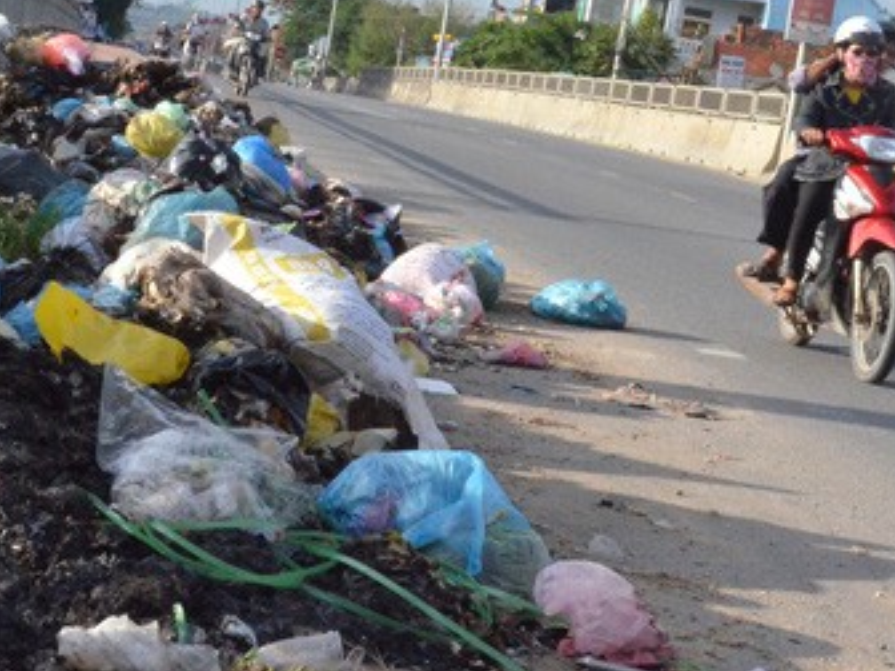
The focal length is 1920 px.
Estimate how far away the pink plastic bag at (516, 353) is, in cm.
911.7
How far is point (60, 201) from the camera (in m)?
9.266
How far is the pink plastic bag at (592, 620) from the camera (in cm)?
463.3
